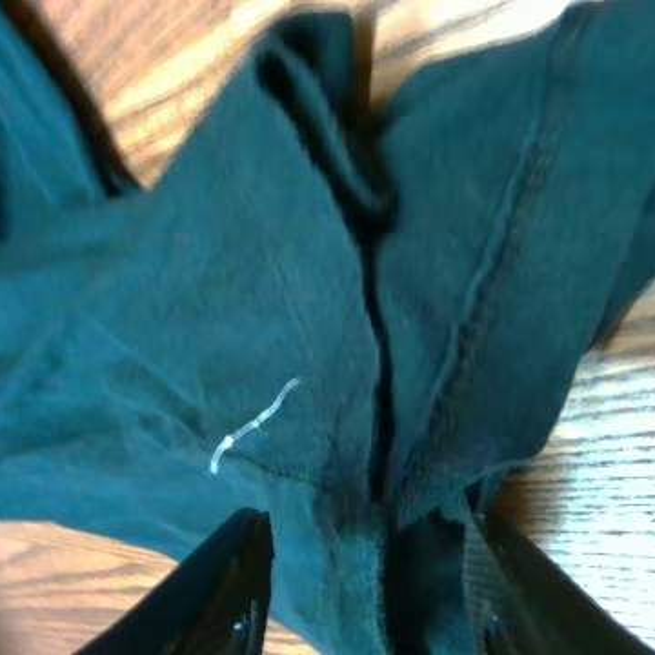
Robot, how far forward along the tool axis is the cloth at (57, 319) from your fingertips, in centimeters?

10.6 cm

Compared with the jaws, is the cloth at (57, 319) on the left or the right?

left

